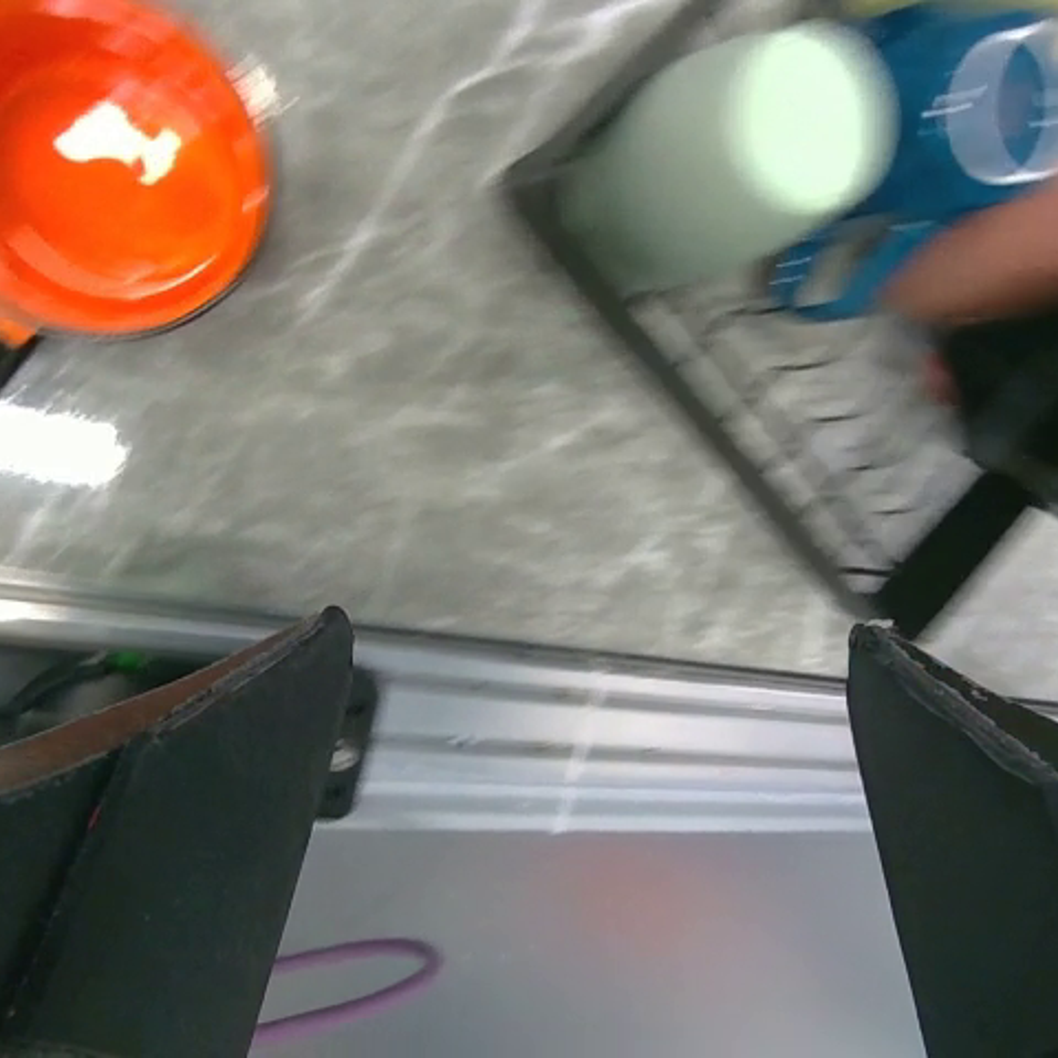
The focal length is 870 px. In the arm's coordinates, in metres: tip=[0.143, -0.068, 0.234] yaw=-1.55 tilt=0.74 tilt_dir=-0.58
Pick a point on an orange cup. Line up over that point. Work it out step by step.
Orange cup: pixel (98, 155)
Where the gripper would land: (361, 430)
Offset right in the picture ≈ -0.079 m
Offset up in the picture ≈ 0.099 m
Picture right, in the arm's axes = (cos(yaw), sin(yaw)) = (cos(-1.55), sin(-1.55)) = (0.021, -1.000)
Picture up, in the arm's axes = (-sin(yaw), cos(yaw)) = (1.000, 0.021)
Move = offset right × picture right + offset up × picture up = -0.079 × (0.021, -1.000) + 0.099 × (1.000, 0.021) = (0.097, 0.081) m
Goal = tip + move = (0.143, -0.068) + (0.097, 0.081) = (0.240, 0.013) m
Distance to move = √(0.097² + 0.081²) = 0.126 m
Lined up to begin with (within 0.02 m)? 0.126 ≥ 0.02, so no
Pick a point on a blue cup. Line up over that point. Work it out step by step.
Blue cup: pixel (999, 89)
Where the gripper would land: (361, 430)
Offset right in the picture ≈ 0.182 m
Offset up in the picture ≈ 0.119 m
Picture right, in the arm's axes = (cos(yaw), sin(yaw)) = (cos(-1.55), sin(-1.55)) = (0.021, -1.000)
Picture up, in the arm's axes = (-sin(yaw), cos(yaw)) = (1.000, 0.021)
Move = offset right × picture right + offset up × picture up = 0.182 × (0.021, -1.000) + 0.119 × (1.000, 0.021) = (0.123, -0.180) m
Goal = tip + move = (0.143, -0.068) + (0.123, -0.180) = (0.266, -0.248) m
Distance to move = √(0.123² + (-0.180)²) = 0.218 m
Lined up to begin with (within 0.02 m)? 0.218 ≥ 0.02, so no
